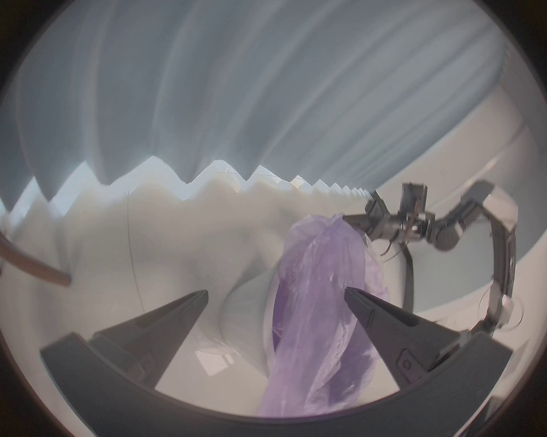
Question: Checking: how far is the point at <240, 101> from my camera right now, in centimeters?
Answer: Maybe 30.5 cm.

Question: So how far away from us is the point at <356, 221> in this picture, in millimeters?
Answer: 269 mm, roughly.

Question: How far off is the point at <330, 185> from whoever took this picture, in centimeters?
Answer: It's 98.5 cm away.

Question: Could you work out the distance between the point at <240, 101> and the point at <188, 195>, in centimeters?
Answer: Estimated: 28.9 cm.

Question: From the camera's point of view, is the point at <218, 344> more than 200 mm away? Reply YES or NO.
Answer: YES

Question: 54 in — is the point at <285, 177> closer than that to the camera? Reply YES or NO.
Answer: YES

